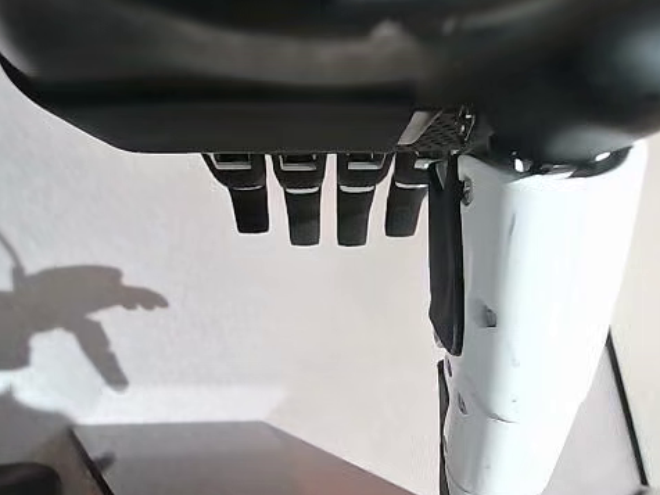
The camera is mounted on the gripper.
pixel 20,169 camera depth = 574 mm
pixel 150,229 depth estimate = 655 mm
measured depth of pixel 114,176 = 643 mm
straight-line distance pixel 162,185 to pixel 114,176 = 66 mm
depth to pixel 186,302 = 663 mm
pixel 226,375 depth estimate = 677 mm
